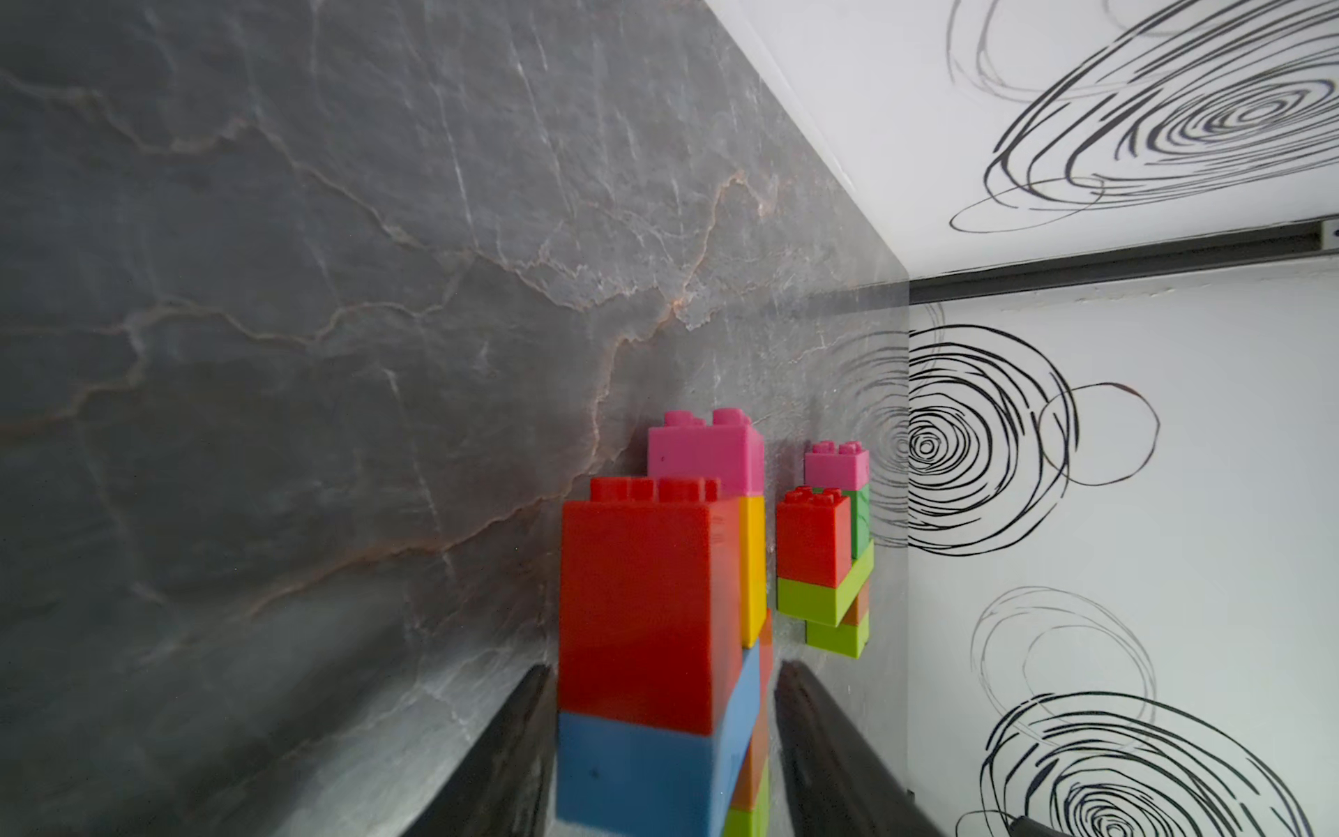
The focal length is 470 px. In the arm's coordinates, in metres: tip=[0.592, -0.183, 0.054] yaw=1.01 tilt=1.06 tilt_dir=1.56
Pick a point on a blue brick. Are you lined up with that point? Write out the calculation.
Blue brick: pixel (644, 780)
Going straight down, the gripper lands at: (666, 687)
Offset right in the picture ≈ -0.011 m
Offset up in the picture ≈ -0.011 m
Picture right, in the arm's axes = (cos(yaw), sin(yaw)) = (cos(1.01), sin(1.01)) = (0.532, 0.847)
Picture up, in the arm's axes = (-sin(yaw), cos(yaw)) = (-0.847, 0.532)
Move = offset right × picture right + offset up × picture up = -0.011 × (0.532, 0.847) + (-0.011) × (-0.847, 0.532) = (0.003, -0.015) m
Target = tip + move = (0.592, -0.183) + (0.003, -0.015) = (0.595, -0.198) m
Length of the move = √(0.003² + (-0.015)²) = 0.015 m
Lined up (within 0.02 m)? 0.015 < 0.02, so yes
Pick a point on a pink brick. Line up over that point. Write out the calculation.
Pink brick: pixel (690, 448)
Going straight down, the gripper lands at: (666, 687)
Offset right in the picture ≈ 0.040 m
Offset up in the picture ≈ 0.043 m
Picture right, in the arm's axes = (cos(yaw), sin(yaw)) = (cos(1.01), sin(1.01)) = (0.532, 0.847)
Picture up, in the arm's axes = (-sin(yaw), cos(yaw)) = (-0.847, 0.532)
Move = offset right × picture right + offset up × picture up = 0.040 × (0.532, 0.847) + 0.043 × (-0.847, 0.532) = (-0.015, 0.057) m
Target = tip + move = (0.592, -0.183) + (-0.015, 0.057) = (0.577, -0.126) m
Length of the move = √((-0.015)² + 0.057²) = 0.059 m
Already lined up (within 0.02 m)? 0.059 ≥ 0.02, so no
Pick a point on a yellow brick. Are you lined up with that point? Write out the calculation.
Yellow brick: pixel (746, 594)
Going straight down, the gripper lands at: (666, 687)
Offset right in the picture ≈ 0.028 m
Offset up in the picture ≈ 0.010 m
Picture right, in the arm's axes = (cos(yaw), sin(yaw)) = (cos(1.01), sin(1.01)) = (0.532, 0.847)
Picture up, in the arm's axes = (-sin(yaw), cos(yaw)) = (-0.847, 0.532)
Move = offset right × picture right + offset up × picture up = 0.028 × (0.532, 0.847) + 0.010 × (-0.847, 0.532) = (0.006, 0.029) m
Target = tip + move = (0.592, -0.183) + (0.006, 0.029) = (0.598, -0.154) m
Length of the move = √(0.006² + 0.029²) = 0.030 m
Lined up (within 0.02 m)? 0.030 ≥ 0.02, so no
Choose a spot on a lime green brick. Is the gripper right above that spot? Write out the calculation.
Lime green brick: pixel (811, 602)
Going straight down, the gripper lands at: (666, 687)
Offset right in the picture ≈ 0.161 m
Offset up in the picture ≈ -0.036 m (measured in the arm's xy plane; from this camera angle, the point appears above the landing spot)
Picture right, in the arm's axes = (cos(yaw), sin(yaw)) = (cos(1.01), sin(1.01)) = (0.532, 0.847)
Picture up, in the arm's axes = (-sin(yaw), cos(yaw)) = (-0.847, 0.532)
Move = offset right × picture right + offset up × picture up = 0.161 × (0.532, 0.847) + (-0.036) × (-0.847, 0.532) = (0.116, 0.117) m
Target = tip + move = (0.592, -0.183) + (0.116, 0.117) = (0.708, -0.066) m
Length of the move = √(0.116² + 0.117²) = 0.165 m
Lined up (within 0.02 m)? 0.165 ≥ 0.02, so no
